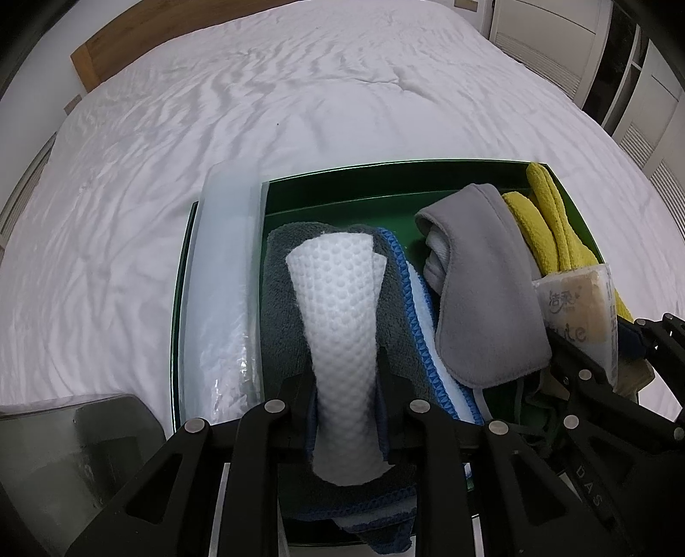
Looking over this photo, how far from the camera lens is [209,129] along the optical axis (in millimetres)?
222

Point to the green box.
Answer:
(386, 176)

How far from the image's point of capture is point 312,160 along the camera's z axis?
180 mm

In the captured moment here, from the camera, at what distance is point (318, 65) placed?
29.0 centimetres

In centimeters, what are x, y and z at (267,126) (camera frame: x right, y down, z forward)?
(-7.0, -14.4, 21.0)

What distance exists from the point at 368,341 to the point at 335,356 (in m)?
0.013

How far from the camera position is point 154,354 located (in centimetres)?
12.2

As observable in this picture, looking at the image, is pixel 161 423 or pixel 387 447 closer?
pixel 387 447

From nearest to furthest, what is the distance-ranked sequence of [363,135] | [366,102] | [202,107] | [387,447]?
[387,447]
[363,135]
[366,102]
[202,107]

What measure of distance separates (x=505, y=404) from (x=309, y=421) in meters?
0.104

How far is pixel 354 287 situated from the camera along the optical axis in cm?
9.6

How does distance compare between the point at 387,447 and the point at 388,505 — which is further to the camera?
the point at 388,505

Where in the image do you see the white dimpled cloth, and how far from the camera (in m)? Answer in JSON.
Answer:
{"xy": [339, 308], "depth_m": 0.094}

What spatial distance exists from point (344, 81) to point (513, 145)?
206mm

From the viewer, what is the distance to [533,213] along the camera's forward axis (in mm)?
121

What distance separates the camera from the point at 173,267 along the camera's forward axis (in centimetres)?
14.6

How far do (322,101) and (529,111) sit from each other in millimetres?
277

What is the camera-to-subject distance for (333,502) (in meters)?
0.088

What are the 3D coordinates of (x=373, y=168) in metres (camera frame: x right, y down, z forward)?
(0.019, -0.069, 0.153)
